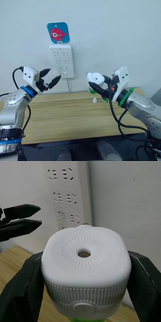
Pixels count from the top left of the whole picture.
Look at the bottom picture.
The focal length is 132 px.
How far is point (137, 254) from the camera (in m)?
0.084
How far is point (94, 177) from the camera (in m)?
0.247
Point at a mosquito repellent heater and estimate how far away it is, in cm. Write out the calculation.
Position in the image: (85, 268)
Edges: (42, 273), (129, 273)
Size in the image = 129 − 42 = 87 px
True size ≈ 4.9 cm
Distance from the camera = focal length × true size / size in the image = 132 × 4.9 / 87 = 7.4 cm
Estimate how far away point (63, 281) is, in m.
0.068
